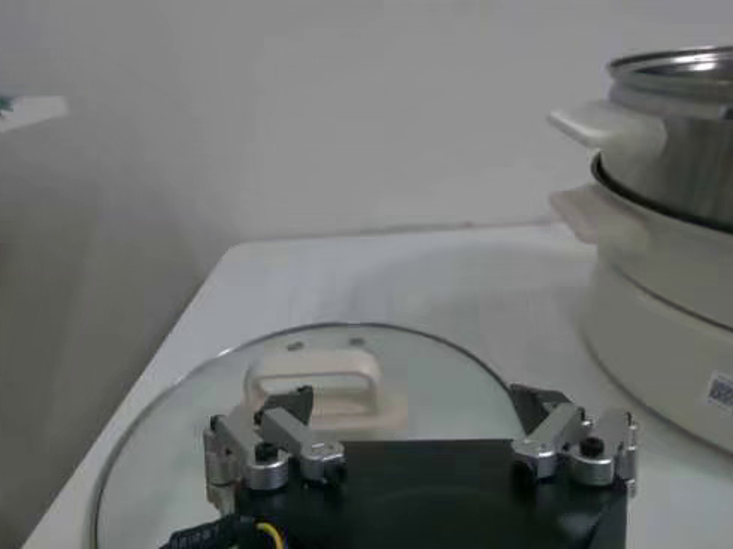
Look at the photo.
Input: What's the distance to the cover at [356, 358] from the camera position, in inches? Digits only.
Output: 12.0
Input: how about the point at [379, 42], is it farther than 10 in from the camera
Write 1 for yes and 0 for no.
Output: 1
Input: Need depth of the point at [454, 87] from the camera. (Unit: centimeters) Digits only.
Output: 57.8
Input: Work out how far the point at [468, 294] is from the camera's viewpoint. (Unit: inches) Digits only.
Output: 19.7
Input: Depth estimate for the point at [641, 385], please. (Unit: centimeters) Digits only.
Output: 32.0
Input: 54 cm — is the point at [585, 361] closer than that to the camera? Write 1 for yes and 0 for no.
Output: 1
